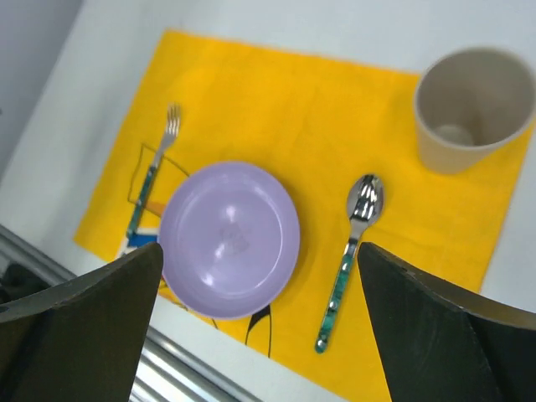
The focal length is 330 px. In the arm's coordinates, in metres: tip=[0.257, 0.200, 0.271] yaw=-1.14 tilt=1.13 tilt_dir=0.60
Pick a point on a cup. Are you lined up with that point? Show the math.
Cup: at (475, 98)
Going straight down, the gripper lands at: (334, 268)
Gap right in the image ≈ 0.151 m
Gap up in the image ≈ 0.159 m
Image right, in the arm's axes = (cos(yaw), sin(yaw)) = (cos(-1.14), sin(-1.14)) = (0.418, -0.909)
Image up, in the arm's axes = (-sin(yaw), cos(yaw)) = (0.909, 0.418)
Move = gap right × image right + gap up × image up = 0.151 × (0.418, -0.909) + 0.159 × (0.909, 0.418) = (0.208, -0.071) m
New position = tip + move = (0.257, 0.200) + (0.208, -0.071) = (0.465, 0.129) m
Length of the move = √(0.208² + (-0.071)²) = 0.220 m
Lined up (within 0.02 m)? 0.220 ≥ 0.02, so no
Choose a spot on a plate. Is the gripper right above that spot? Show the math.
Plate: at (229, 234)
Going straight down, the gripper lands at: (334, 268)
Gap right in the image ≈ -0.136 m
Gap up in the image ≈ 0.045 m
Image right, in the arm's axes = (cos(yaw), sin(yaw)) = (cos(-1.14), sin(-1.14)) = (0.418, -0.909)
Image up, in the arm's axes = (-sin(yaw), cos(yaw)) = (0.909, 0.418)
Move = gap right × image right + gap up × image up = -0.136 × (0.418, -0.909) + 0.045 × (0.909, 0.418) = (-0.016, 0.142) m
New position = tip + move = (0.257, 0.200) + (-0.016, 0.142) = (0.241, 0.342) m
Length of the move = √((-0.016)² + 0.142²) = 0.143 m
Lined up (within 0.02 m)? 0.143 ≥ 0.02, so no
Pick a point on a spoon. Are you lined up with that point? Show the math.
Spoon: at (365, 197)
Going straight down, the gripper lands at: (334, 268)
Gap right in the image ≈ 0.041 m
Gap up in the image ≈ 0.078 m
Image right, in the arm's axes = (cos(yaw), sin(yaw)) = (cos(-1.14), sin(-1.14)) = (0.418, -0.909)
Image up, in the arm's axes = (-sin(yaw), cos(yaw)) = (0.909, 0.418)
Move = gap right × image right + gap up × image up = 0.041 × (0.418, -0.909) + 0.078 × (0.909, 0.418) = (0.088, -0.005) m
New position = tip + move = (0.257, 0.200) + (0.088, -0.005) = (0.345, 0.195) m
Length of the move = √(0.088² + (-0.005)²) = 0.088 m
Lined up (within 0.02 m)? 0.088 ≥ 0.02, so no
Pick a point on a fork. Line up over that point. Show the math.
Fork: at (173, 110)
Going straight down, the gripper lands at: (334, 268)
Gap right in the image ≈ -0.240 m
Gap up in the image ≈ 0.244 m
Image right, in the arm's axes = (cos(yaw), sin(yaw)) = (cos(-1.14), sin(-1.14)) = (0.418, -0.909)
Image up, in the arm's axes = (-sin(yaw), cos(yaw)) = (0.909, 0.418)
Move = gap right × image right + gap up × image up = -0.240 × (0.418, -0.909) + 0.244 × (0.909, 0.418) = (0.121, 0.320) m
New position = tip + move = (0.257, 0.200) + (0.121, 0.320) = (0.378, 0.520) m
Length of the move = √(0.121² + 0.320²) = 0.342 m
Already lined up (within 0.02 m)? 0.342 ≥ 0.02, so no
